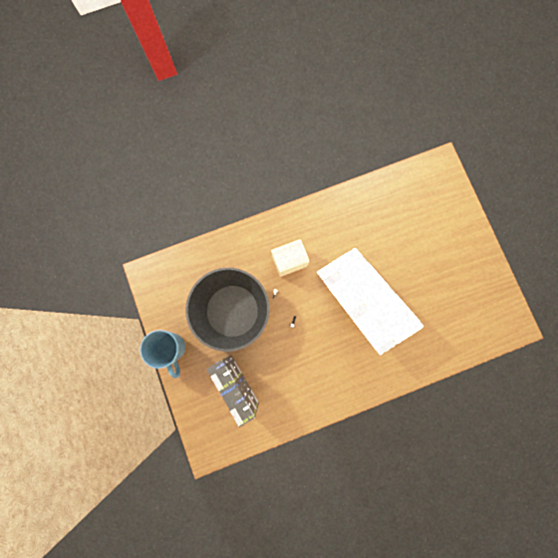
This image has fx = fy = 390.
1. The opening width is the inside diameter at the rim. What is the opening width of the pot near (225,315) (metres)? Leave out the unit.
0.165
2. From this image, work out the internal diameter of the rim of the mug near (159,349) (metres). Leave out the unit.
0.073
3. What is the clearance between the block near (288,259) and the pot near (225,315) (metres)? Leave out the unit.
0.049
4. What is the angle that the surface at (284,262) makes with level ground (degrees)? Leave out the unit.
1
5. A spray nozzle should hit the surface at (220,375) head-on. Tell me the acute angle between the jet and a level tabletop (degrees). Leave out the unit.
90
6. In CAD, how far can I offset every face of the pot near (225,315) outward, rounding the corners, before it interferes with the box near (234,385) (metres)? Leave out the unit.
0.012
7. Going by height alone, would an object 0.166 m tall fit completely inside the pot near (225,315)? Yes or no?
no
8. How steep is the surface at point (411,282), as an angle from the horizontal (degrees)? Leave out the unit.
0
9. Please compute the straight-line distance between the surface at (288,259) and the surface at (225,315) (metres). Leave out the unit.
0.199
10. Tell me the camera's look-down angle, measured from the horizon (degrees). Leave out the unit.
82
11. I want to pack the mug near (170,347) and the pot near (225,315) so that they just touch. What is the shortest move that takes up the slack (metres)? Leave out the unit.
0.034
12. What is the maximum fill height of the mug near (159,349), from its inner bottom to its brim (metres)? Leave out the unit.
0.089
